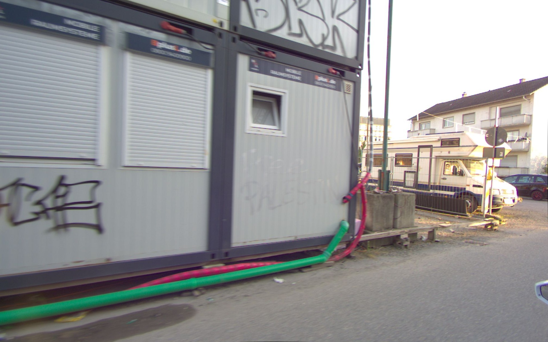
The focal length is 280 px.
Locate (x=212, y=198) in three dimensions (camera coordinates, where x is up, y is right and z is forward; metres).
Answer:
(-0.30, -0.79, 3.49)

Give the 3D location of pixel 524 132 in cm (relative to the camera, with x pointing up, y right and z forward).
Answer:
(430, 2742, 3107)

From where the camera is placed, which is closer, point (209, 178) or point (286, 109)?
point (209, 178)

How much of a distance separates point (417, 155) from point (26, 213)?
1103 cm

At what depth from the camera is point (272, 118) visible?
412 cm

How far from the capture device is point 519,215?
32.8 ft

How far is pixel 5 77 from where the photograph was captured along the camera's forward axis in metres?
2.50

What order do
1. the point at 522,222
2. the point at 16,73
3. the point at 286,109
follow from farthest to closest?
the point at 522,222, the point at 286,109, the point at 16,73

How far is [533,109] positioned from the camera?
3051cm

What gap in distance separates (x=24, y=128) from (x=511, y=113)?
4264 cm

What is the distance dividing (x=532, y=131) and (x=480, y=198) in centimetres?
3084

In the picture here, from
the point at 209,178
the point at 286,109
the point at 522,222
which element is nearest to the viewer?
the point at 209,178

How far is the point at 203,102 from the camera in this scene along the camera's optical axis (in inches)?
135

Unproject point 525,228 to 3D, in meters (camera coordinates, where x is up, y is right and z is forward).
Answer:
(-1.51, 7.11, 8.00)

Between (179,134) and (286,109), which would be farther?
(286,109)

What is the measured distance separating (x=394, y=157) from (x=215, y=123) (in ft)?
38.3

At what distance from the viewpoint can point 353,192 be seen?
15.7 ft

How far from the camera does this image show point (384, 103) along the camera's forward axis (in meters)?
5.93

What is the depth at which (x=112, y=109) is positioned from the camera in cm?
293

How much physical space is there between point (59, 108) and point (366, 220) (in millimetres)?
5031

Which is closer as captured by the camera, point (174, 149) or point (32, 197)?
point (32, 197)

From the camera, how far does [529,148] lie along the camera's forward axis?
100 ft

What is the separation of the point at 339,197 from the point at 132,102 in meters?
3.28
